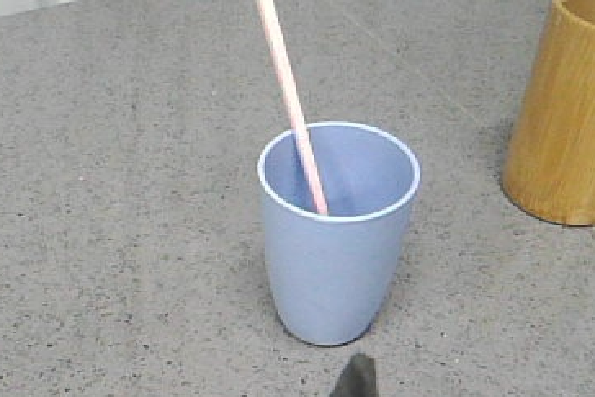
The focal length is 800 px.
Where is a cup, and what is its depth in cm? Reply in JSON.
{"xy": [331, 263], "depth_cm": 38.2}
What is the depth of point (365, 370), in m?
0.120
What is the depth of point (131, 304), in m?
0.469
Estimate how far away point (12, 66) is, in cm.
66.0
